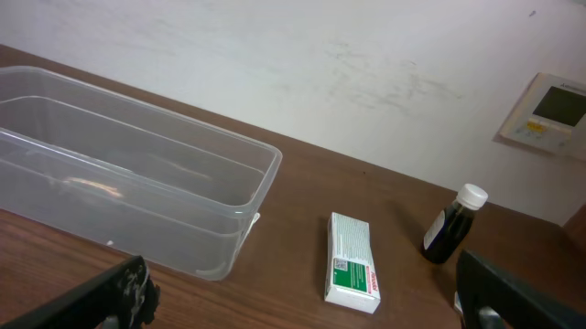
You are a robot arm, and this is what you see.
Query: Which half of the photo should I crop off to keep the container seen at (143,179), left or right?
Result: Right
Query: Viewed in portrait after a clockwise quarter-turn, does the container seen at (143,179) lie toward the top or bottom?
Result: Top
